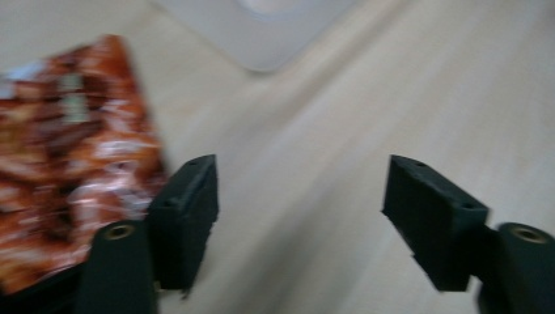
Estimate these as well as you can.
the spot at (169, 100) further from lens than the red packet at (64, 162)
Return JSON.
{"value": true}
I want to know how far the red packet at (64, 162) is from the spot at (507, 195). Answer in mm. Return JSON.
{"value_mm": 238}
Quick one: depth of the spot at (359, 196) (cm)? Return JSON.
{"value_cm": 15.4}
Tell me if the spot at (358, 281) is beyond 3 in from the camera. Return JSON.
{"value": true}
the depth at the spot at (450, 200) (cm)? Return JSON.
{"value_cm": 7.0}
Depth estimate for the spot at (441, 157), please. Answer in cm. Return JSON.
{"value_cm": 16.4}
